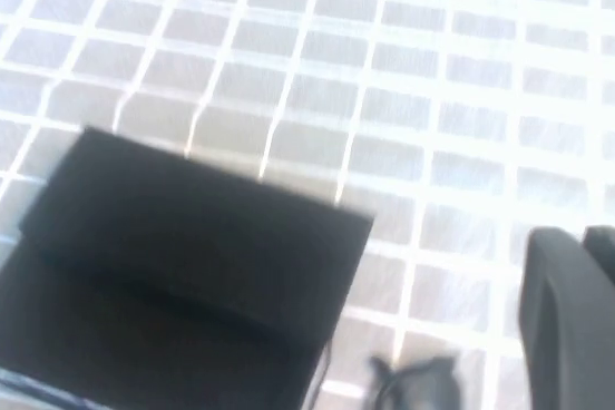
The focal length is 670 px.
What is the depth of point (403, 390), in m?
0.34
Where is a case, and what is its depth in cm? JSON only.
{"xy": [183, 265], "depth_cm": 33.7}
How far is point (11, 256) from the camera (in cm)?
34.2
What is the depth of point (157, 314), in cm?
32.6
